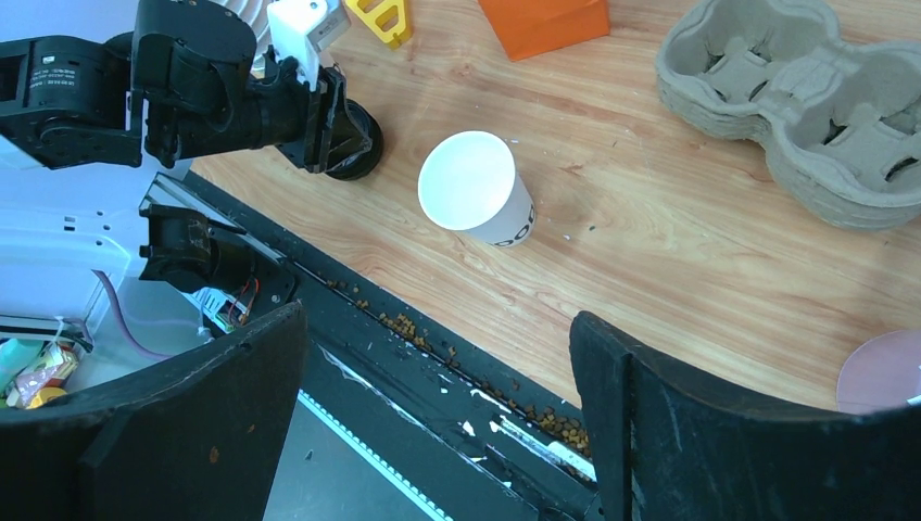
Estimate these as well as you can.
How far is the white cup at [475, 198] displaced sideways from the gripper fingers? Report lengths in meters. For the white cup at [475, 198]: 0.021 meters right.
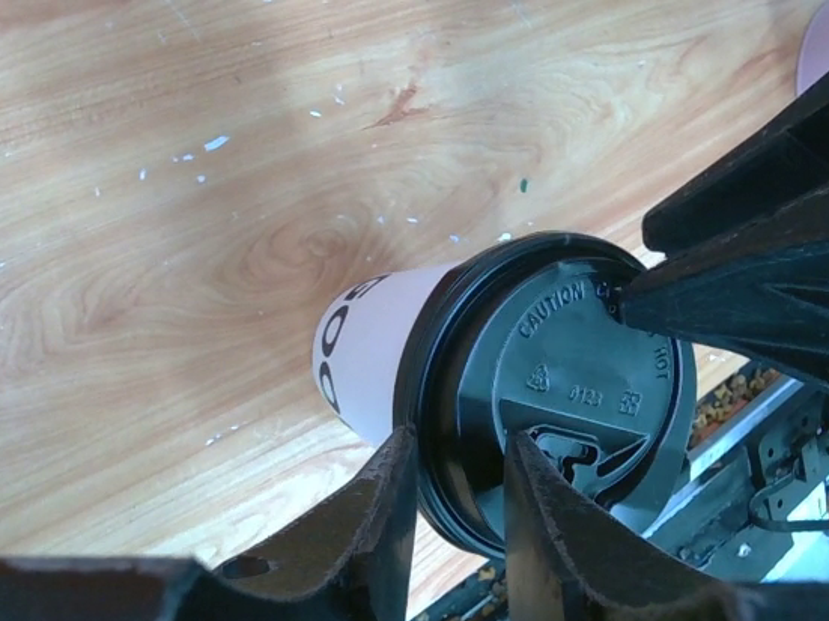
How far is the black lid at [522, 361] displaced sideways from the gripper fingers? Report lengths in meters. For the black lid at [522, 361]: 0.015 meters right.
